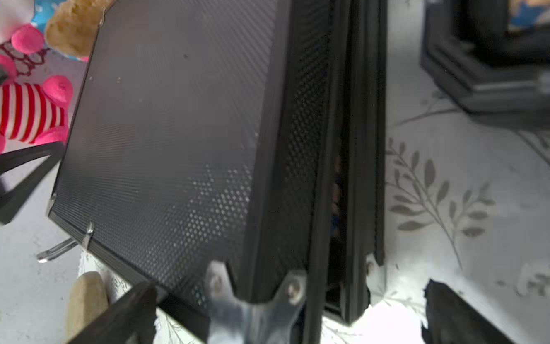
The spot at pixel x=463, y=95 or the spot at pixel x=254, y=15, farther from camera?
Answer: The spot at pixel x=254, y=15
The spot at pixel x=188, y=6 or the spot at pixel x=117, y=306, farther from camera?
Answer: The spot at pixel x=188, y=6
The spot at pixel x=459, y=267 or the spot at pixel x=54, y=44, farther from camera?
Answer: The spot at pixel x=54, y=44
In three-dimensional space, how far apart are the spot at pixel x=463, y=95 and the spot at pixel x=92, y=37 in millimeters?
Answer: Approximately 390 mm
Estimate the distance between the camera and the spot at pixel x=92, y=37. Answer in millimeters.
Answer: Approximately 325 mm
Find the real distance, not the image one, between the spot at pixel x=459, y=267 and the spot at pixel x=188, y=6. Answer in millimeters.
Answer: Approximately 171 mm
Can you estimate how far the spot at pixel x=54, y=44 is from the spot at pixel x=254, y=15 in millimeters?
Answer: Approximately 351 mm
